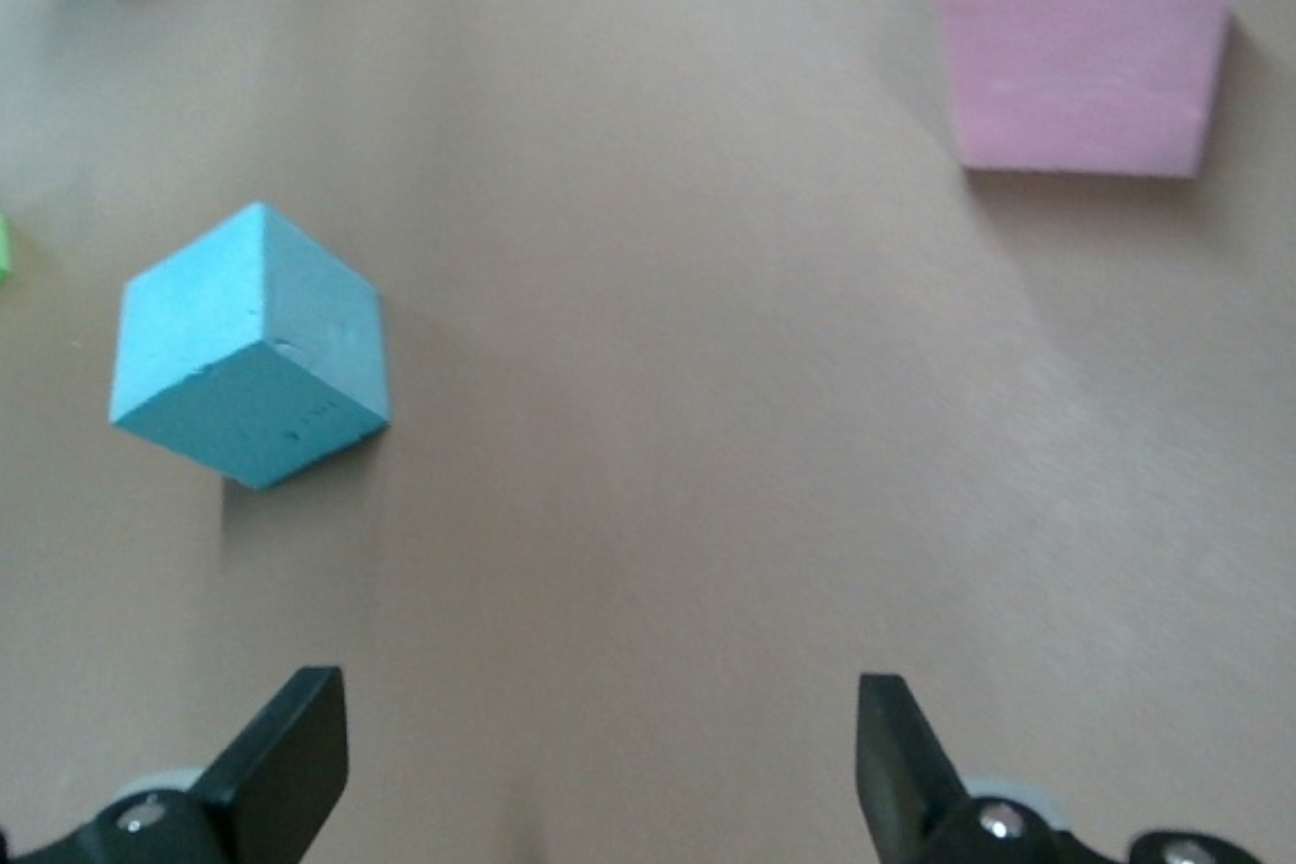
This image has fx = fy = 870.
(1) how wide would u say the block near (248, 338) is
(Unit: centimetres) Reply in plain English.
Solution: The width across the block near (248, 338) works out to 9.2 centimeters.
